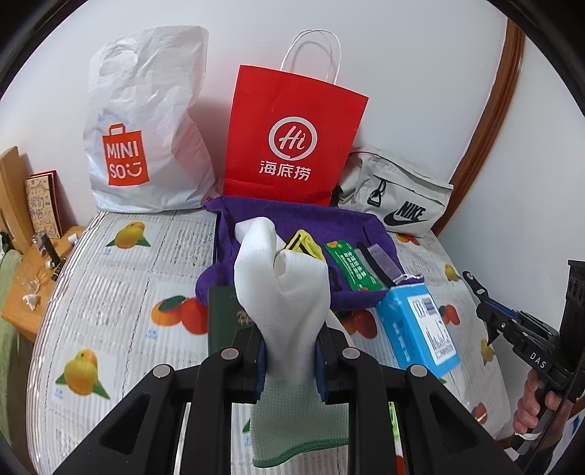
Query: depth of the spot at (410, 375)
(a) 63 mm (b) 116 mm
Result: a
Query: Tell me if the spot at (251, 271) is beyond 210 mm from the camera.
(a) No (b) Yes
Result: a
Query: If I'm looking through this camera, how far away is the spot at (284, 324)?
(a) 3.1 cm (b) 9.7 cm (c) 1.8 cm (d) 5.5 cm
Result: b
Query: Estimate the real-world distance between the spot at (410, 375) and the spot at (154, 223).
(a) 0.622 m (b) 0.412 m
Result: b
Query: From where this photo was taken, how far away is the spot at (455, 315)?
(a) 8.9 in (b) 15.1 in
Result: b
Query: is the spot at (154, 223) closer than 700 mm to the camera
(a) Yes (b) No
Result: a
